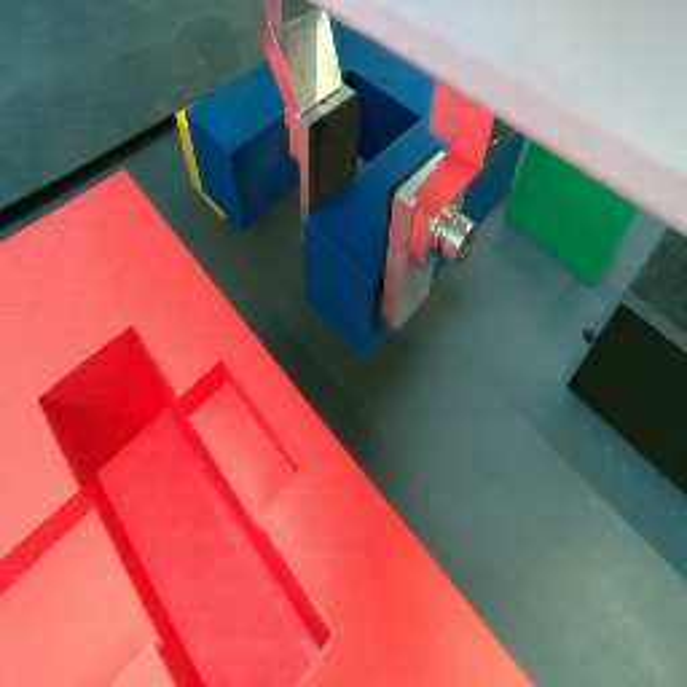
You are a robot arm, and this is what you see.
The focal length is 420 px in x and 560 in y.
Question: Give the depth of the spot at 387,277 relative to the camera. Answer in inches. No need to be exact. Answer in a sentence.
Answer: Along the camera's viewing axis, the spot at 387,277 is 5 in out.

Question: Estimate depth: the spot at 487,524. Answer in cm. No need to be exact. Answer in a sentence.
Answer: The camera is separated from the spot at 487,524 by 18 cm.

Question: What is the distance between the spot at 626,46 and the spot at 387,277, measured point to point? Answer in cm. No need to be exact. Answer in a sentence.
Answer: The Euclidean distance from the spot at 626,46 to the spot at 387,277 measures 9 cm.

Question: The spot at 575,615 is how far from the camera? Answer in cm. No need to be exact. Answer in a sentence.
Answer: Looking through the camera, the spot at 575,615 is about 16 cm away.

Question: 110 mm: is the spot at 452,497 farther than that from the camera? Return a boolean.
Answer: true

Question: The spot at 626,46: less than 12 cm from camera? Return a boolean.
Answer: true

